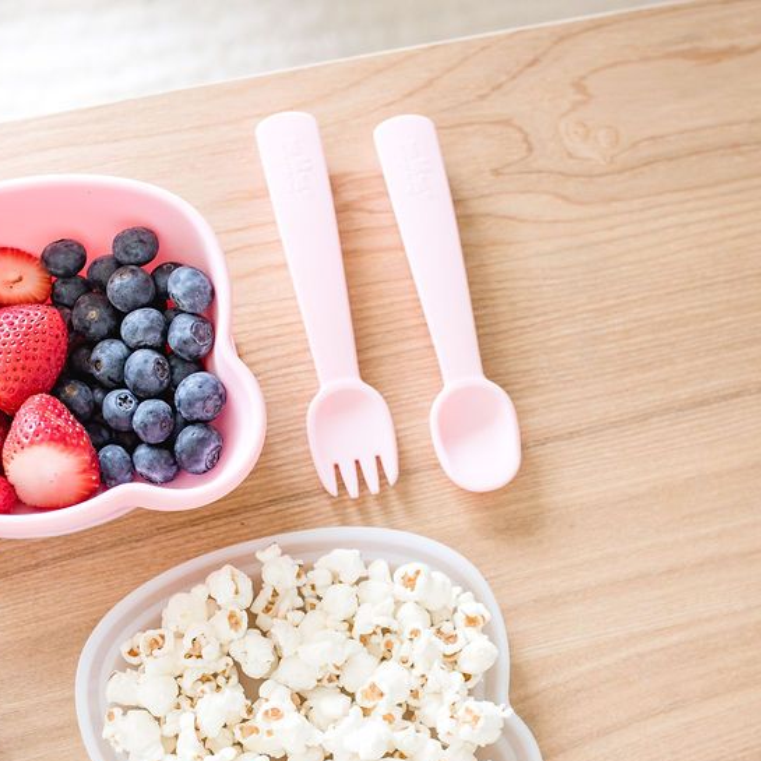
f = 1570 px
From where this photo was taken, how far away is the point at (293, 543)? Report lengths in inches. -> 22.5 inches.
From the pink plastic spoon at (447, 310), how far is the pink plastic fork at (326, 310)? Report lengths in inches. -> 1.8 inches.
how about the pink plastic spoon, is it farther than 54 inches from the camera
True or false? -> False.
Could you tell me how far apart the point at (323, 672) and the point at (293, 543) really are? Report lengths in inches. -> 2.0 inches.
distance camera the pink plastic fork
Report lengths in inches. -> 22.5 inches.
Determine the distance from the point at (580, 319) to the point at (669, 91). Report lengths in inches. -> 3.8 inches.
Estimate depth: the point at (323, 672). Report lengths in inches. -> 21.6 inches.
